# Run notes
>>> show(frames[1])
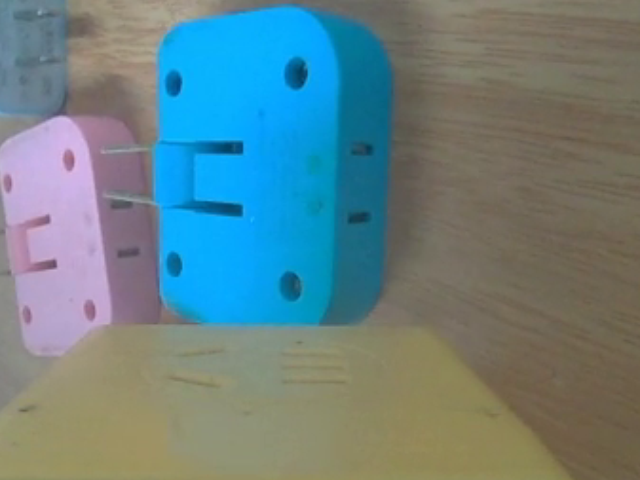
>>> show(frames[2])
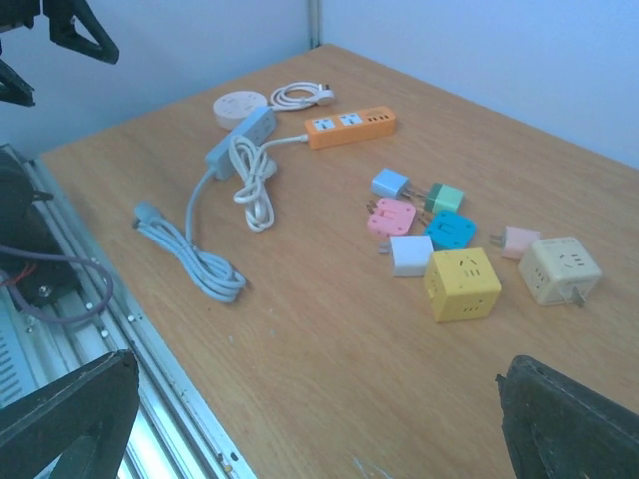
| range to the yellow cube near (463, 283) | 40.3 cm |
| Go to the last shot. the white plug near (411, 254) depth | 47.2 cm |
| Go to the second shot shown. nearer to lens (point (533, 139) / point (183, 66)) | point (533, 139) |
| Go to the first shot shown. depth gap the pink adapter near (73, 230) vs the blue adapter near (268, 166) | 4.9 cm |
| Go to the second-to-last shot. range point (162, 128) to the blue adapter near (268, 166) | 3.4 cm |
